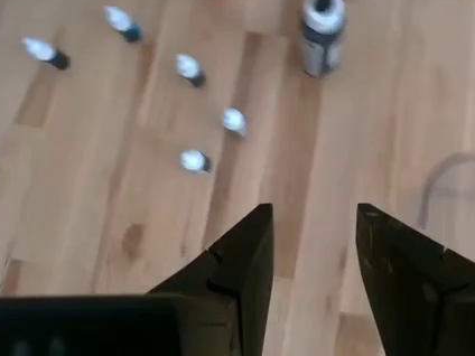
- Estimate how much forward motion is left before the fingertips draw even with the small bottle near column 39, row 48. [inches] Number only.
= 9.8
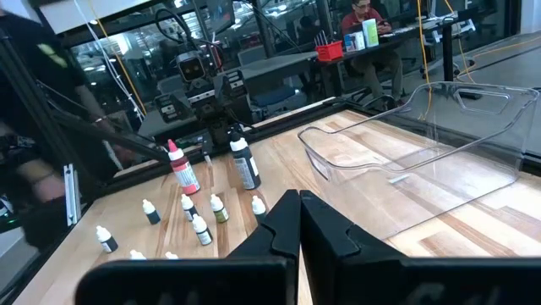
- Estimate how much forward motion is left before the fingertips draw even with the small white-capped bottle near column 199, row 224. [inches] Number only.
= 9.2
